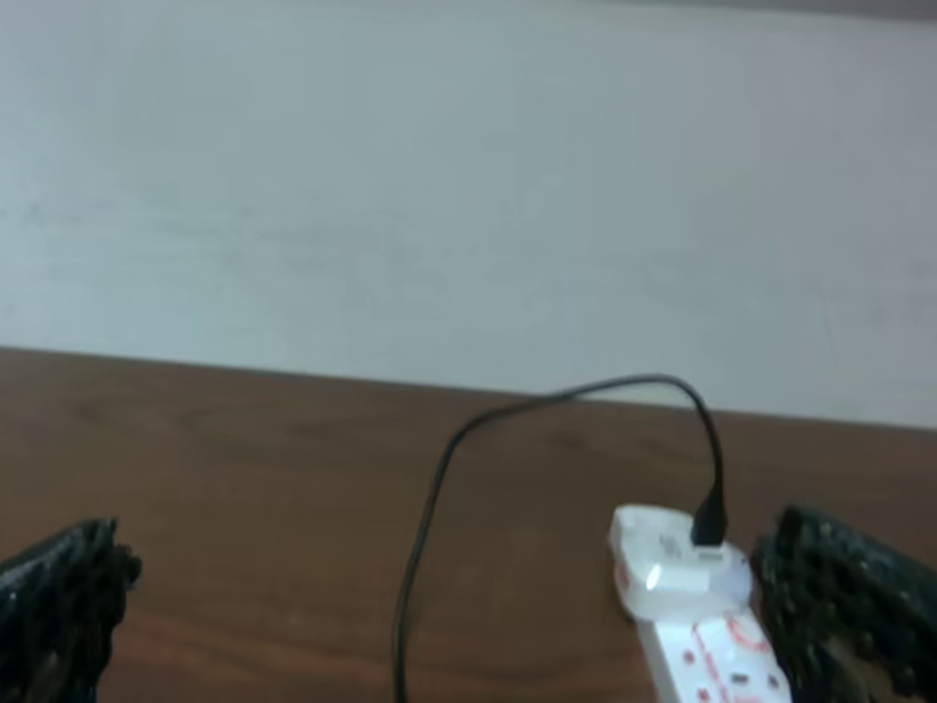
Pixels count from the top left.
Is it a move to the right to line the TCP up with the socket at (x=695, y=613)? yes
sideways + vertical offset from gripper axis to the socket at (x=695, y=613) right: 14.3 centimetres; down: 20.9 centimetres
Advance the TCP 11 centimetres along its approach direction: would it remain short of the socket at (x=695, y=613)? yes
